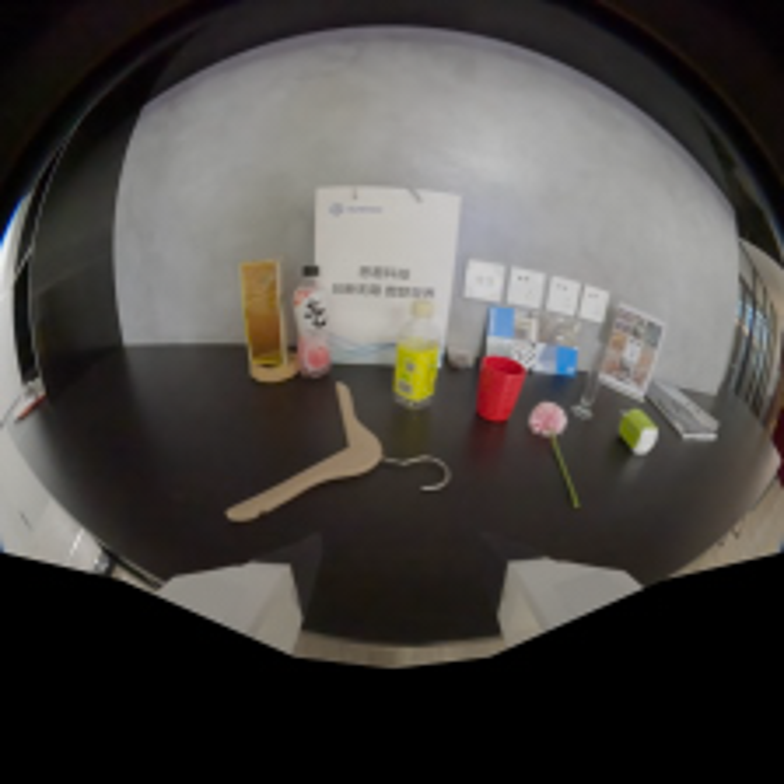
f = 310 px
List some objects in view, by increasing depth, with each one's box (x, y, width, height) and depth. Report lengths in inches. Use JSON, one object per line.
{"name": "wooden clothes hanger", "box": [228, 382, 224, 140], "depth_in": 15.2}
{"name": "red plastic cup", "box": [476, 357, 49, 67], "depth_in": 17.2}
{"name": "yellow drink bottle", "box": [392, 301, 49, 109], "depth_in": 17.5}
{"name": "pink flower", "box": [528, 402, 39, 36], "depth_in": 17.5}
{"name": "pink drink bottle", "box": [294, 266, 38, 112], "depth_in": 19.2}
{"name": "white sign board", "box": [315, 186, 147, 178], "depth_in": 19.7}
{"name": "clear wine glass", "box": [570, 368, 28, 52], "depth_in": 20.1}
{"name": "white sign board", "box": [546, 276, 35, 39], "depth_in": 24.1}
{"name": "white sign board", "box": [508, 266, 38, 42], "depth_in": 24.1}

